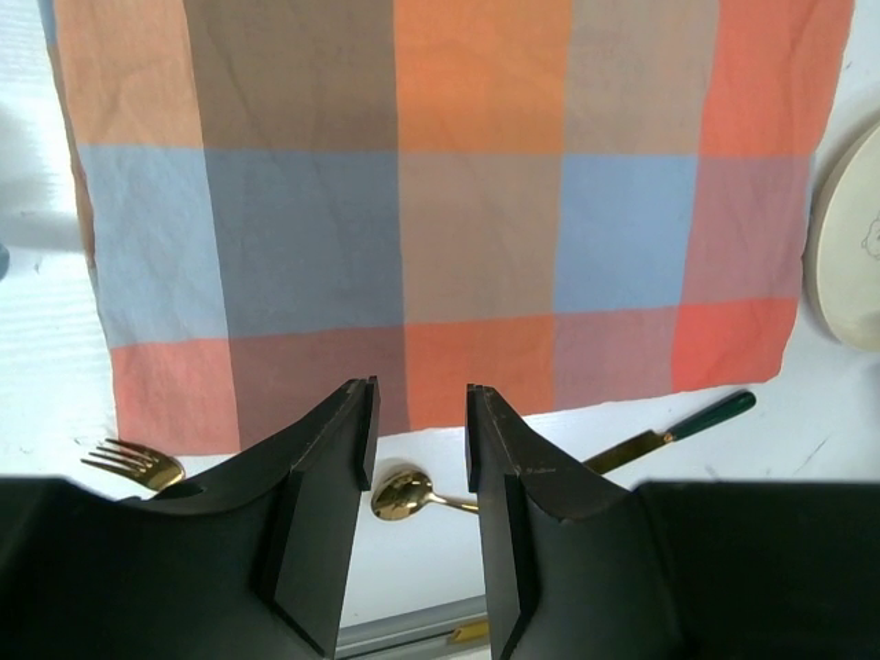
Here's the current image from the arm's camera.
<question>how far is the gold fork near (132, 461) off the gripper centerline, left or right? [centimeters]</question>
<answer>16.9 cm left.</answer>
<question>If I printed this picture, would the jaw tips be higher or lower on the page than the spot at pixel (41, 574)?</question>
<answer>Higher.</answer>
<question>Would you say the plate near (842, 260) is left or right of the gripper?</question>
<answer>Right.</answer>
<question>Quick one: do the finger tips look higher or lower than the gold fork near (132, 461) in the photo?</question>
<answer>Higher.</answer>
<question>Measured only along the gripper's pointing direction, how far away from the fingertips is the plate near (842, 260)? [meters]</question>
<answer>0.243 m.</answer>
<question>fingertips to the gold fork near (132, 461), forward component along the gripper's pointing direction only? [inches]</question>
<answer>2.1 in.</answer>
